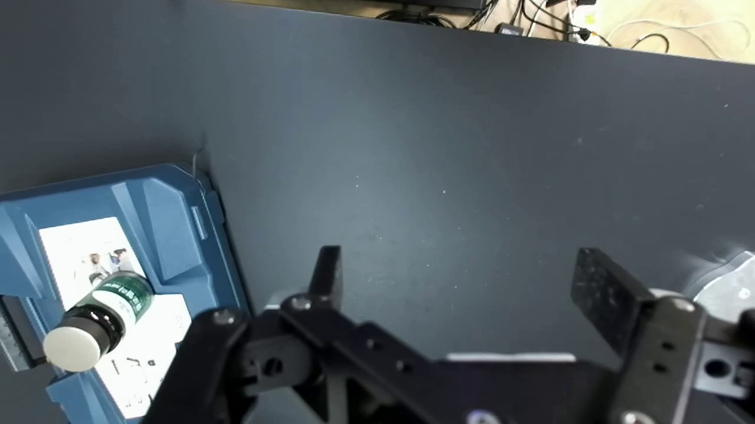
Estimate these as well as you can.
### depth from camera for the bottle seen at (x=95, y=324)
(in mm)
442 mm

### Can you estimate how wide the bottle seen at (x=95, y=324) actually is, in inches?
2.4 in

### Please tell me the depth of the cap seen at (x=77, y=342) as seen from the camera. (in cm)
43.1 cm

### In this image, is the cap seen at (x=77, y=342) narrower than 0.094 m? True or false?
true

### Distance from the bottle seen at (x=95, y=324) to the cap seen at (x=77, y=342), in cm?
2.1 cm

